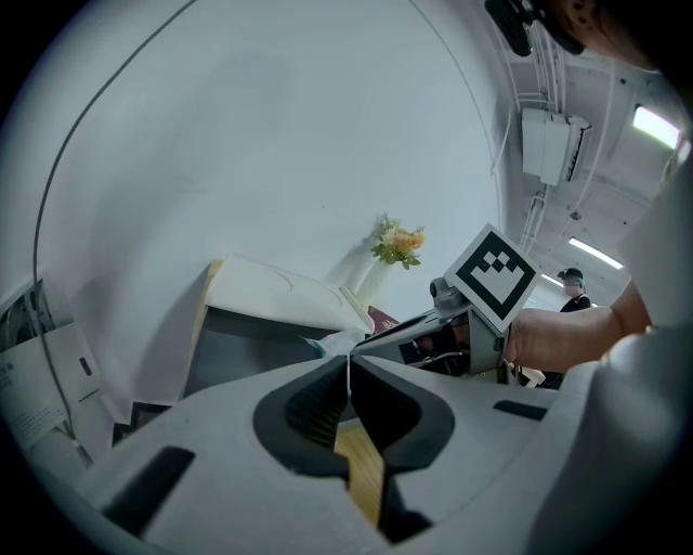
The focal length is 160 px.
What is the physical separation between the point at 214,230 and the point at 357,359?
1.334 ft

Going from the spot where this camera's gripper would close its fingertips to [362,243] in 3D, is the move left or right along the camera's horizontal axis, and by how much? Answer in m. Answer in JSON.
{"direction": "right", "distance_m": 0.046}

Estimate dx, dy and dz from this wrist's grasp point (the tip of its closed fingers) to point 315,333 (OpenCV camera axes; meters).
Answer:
(-0.053, 0.029, 0.120)

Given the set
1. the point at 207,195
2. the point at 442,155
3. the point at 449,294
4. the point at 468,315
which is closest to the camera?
the point at 468,315

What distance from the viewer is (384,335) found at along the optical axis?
0.548 ft

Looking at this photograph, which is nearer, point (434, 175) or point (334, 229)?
point (334, 229)

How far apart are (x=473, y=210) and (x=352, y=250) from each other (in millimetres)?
1074

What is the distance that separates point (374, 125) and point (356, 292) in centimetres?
56.4

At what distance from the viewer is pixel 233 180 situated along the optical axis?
287mm

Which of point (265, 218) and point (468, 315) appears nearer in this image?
point (468, 315)

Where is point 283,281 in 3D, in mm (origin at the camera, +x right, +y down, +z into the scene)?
(-107, 7, 264)

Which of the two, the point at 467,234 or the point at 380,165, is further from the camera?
the point at 467,234

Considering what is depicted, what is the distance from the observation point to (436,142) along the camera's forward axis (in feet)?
1.791

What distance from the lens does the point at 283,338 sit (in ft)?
0.717

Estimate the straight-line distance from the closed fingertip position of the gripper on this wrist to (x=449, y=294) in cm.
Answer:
9.4

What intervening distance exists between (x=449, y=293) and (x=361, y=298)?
0.448m

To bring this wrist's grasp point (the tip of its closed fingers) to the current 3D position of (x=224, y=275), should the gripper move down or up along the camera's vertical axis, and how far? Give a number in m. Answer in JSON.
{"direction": "up", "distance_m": 0.055}

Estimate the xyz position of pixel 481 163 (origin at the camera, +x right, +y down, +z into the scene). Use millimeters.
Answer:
(950, -805, 819)

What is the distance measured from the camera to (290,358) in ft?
0.680

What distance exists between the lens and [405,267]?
552 millimetres

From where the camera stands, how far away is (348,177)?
0.433 m

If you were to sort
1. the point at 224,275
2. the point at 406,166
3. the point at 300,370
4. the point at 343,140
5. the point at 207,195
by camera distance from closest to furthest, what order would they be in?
the point at 300,370, the point at 224,275, the point at 207,195, the point at 343,140, the point at 406,166

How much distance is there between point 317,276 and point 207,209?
35.7 cm

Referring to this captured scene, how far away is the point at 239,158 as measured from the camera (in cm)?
27.3

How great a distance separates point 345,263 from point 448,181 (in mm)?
700

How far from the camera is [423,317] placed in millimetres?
172

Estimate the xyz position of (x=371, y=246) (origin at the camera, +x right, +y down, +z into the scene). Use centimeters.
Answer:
(9.3, -11.2, 59.4)
